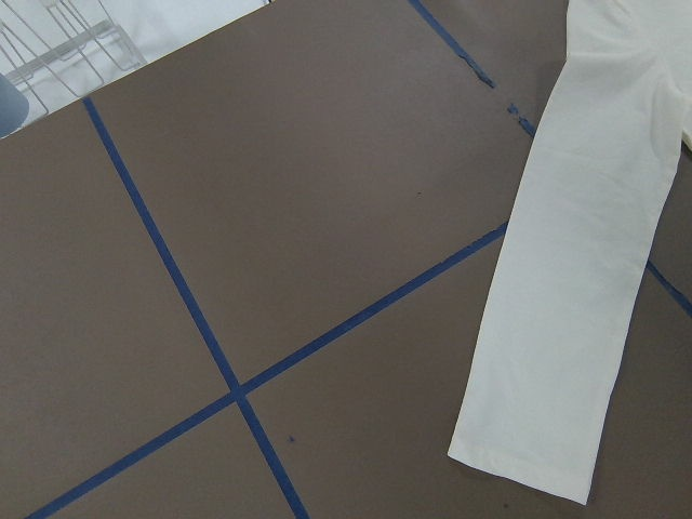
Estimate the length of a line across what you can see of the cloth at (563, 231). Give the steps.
Real span ≈ 13.5 cm
Opposite edges: (510, 217), (646, 255)
Span in the image = √((646 - 510)² + (255 - 217)²) = 141 px
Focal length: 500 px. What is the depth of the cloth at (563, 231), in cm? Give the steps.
Distance from the camera = focal length × real span / span in the image = 500 × 13.5 / 141 = 47.9 cm
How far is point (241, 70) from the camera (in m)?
0.595
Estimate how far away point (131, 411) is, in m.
0.469
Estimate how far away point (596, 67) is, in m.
0.563
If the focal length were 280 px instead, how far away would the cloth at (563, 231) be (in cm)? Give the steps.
Distance from the camera = focal length × real span / span in the image = 280 × 13.5 / 141 = 26.8 cm
